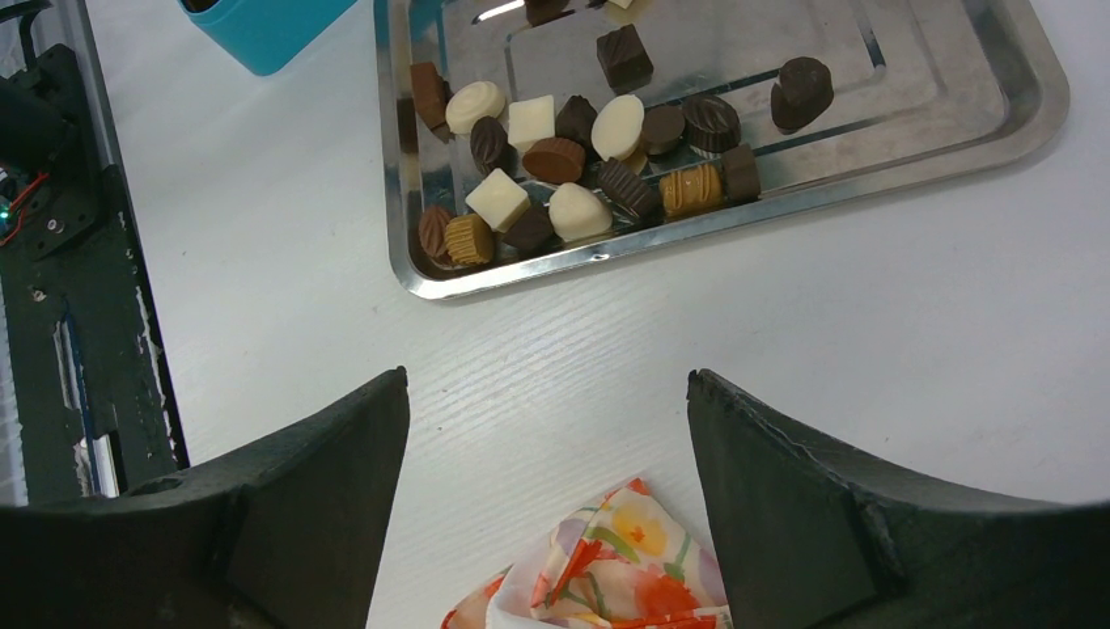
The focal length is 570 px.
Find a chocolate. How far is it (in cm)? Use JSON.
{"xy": [711, 114], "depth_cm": 29.7}
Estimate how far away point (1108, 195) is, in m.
0.251
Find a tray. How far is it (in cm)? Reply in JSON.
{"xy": [949, 81], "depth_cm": 28.2}
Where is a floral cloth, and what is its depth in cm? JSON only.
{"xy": [630, 577], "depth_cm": 25.3}
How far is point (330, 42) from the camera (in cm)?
40.9
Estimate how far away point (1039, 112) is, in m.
0.259
